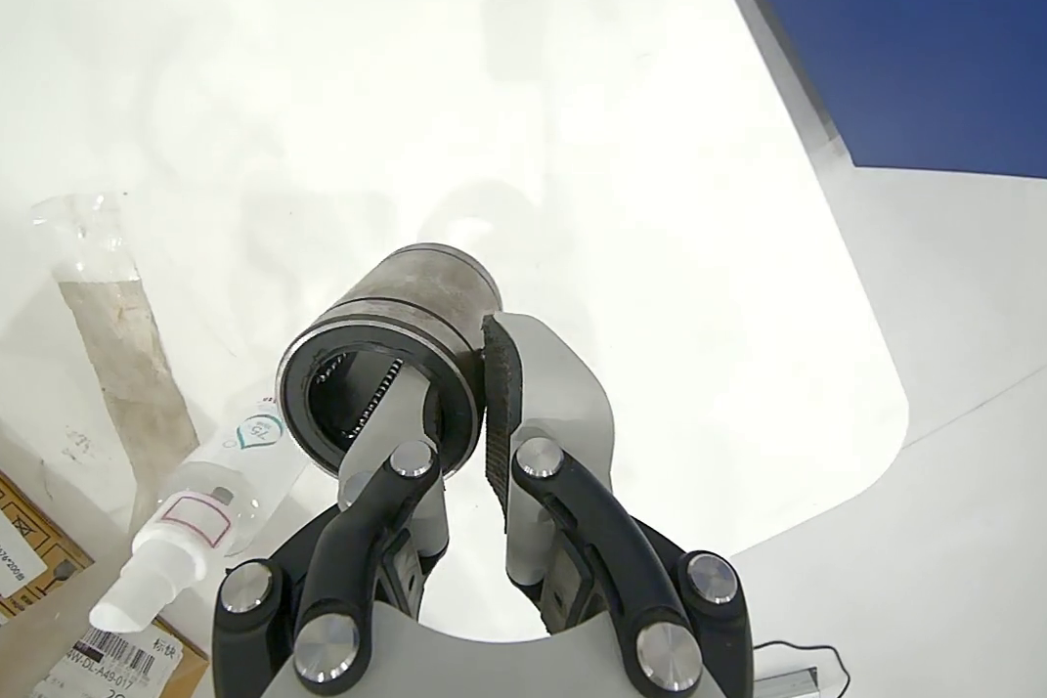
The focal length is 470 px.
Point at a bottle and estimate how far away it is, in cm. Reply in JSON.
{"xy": [222, 495], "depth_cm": 16.1}
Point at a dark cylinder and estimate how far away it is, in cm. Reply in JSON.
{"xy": [417, 312], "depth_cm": 11.8}
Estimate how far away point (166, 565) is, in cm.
13.9
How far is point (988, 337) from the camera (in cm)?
85.4
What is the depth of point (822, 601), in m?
1.13
